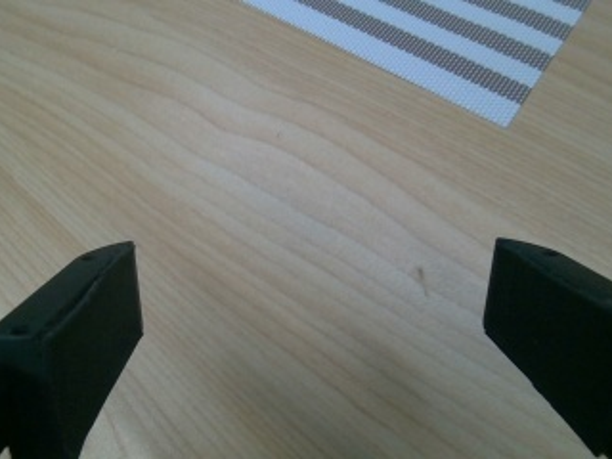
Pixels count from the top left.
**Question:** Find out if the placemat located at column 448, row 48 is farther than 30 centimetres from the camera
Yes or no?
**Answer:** no

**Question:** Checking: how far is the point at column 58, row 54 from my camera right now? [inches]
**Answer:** roughly 7.3 inches

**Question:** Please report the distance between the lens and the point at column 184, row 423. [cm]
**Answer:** roughly 12.0 centimetres

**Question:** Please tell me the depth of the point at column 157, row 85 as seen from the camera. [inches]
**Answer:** roughly 7.0 inches

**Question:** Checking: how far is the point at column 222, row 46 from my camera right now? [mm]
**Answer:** roughly 188 millimetres

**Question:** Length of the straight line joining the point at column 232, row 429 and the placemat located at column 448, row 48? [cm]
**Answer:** roughly 17.6 centimetres

